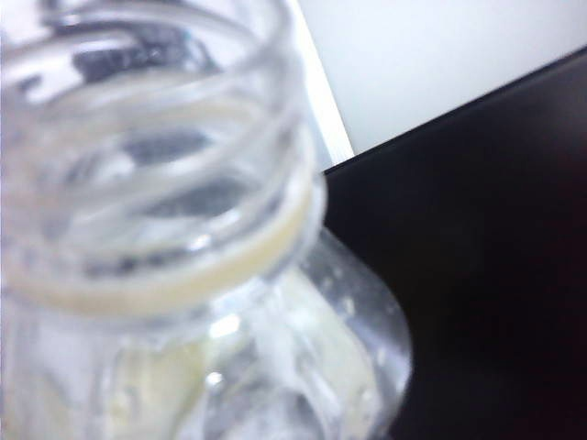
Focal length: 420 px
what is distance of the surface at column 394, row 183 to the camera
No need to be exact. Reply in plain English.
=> Somewhere near 9 inches.
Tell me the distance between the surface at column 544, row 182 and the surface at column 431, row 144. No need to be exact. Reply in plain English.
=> Around 2 inches, point to point.
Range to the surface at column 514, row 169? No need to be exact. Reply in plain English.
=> Somewhere near 8 inches.
